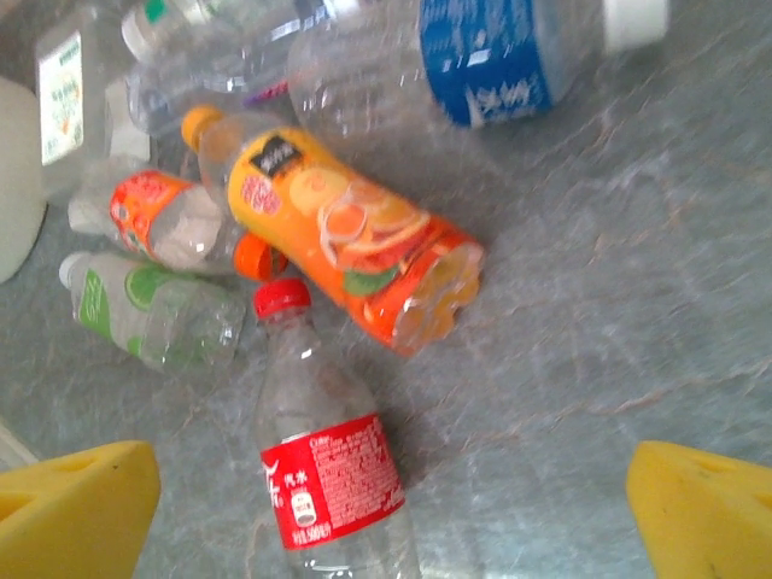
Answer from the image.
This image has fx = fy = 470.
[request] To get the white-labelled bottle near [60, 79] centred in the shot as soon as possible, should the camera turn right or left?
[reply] left
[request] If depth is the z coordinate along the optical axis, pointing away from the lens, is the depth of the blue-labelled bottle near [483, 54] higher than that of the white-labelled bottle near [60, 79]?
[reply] no
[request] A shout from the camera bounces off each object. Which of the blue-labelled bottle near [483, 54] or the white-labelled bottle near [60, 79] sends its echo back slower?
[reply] the white-labelled bottle
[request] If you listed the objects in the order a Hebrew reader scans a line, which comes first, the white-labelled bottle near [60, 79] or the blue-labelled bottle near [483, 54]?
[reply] the blue-labelled bottle
